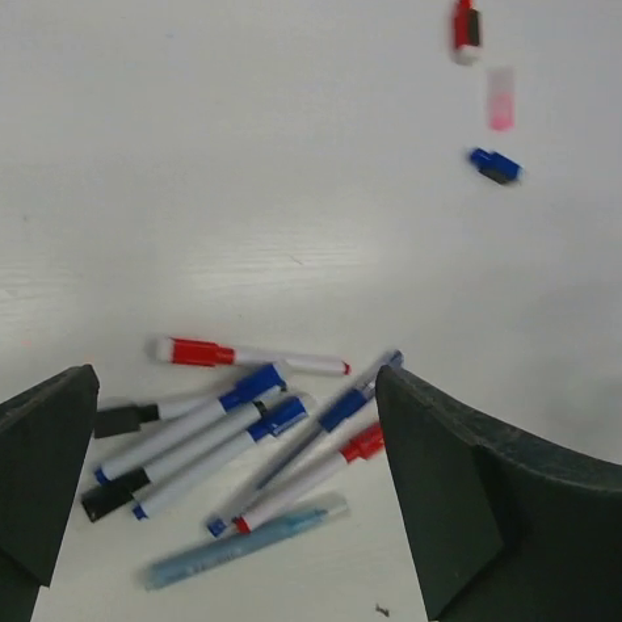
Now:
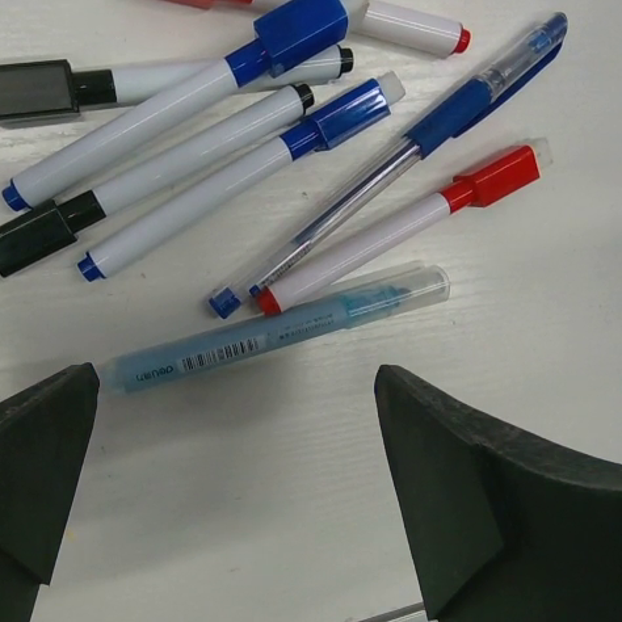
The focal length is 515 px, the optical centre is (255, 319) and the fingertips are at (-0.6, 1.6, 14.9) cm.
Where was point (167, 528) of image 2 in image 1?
out of view
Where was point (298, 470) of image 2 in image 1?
out of view
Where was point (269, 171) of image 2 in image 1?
[242, 450]
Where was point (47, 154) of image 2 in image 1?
[121, 450]
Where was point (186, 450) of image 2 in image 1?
out of view
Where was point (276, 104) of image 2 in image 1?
[245, 415]
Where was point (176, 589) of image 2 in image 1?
out of view
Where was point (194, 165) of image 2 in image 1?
[201, 452]
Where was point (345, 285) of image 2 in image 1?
[289, 510]
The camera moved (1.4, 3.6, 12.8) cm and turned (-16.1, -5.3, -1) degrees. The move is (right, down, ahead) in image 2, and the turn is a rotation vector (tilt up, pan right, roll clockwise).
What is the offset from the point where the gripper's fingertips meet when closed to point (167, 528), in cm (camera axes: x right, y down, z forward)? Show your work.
In image 1: out of view, so can't triangulate
Depth by eye ≈ 18.3 cm
Right of the camera = (x - centre x) × depth / focal length = (167 - 255) × 18.3 / 515 = -3.1 cm
Down from the camera = (y - centre y) × depth / focal length = (528 - 319) × 18.3 / 515 = 7.4 cm
Offset = (right, down, depth) - fingertips = (-3.1, 7.4, 18.3) - (-0.6, 1.6, 14.9) = (-2.5, 5.8, 3.4) cm
Between the fingers? no
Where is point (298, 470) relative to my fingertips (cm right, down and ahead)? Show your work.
In image 1: out of view, so can't triangulate
Depth by eye ≈ 19.0 cm
Right of the camera = (x - centre x) × depth / focal length = (298 - 255) × 19.0 / 515 = 1.6 cm
Down from the camera = (y - centre y) × depth / focal length = (470 - 319) × 19.0 / 515 = 5.6 cm
Offset = (right, down, depth) - fingertips = (1.6, 5.6, 19.0) - (-0.6, 1.6, 14.9) = (2.2, 4.0, 4.1) cm
Between the fingers? no
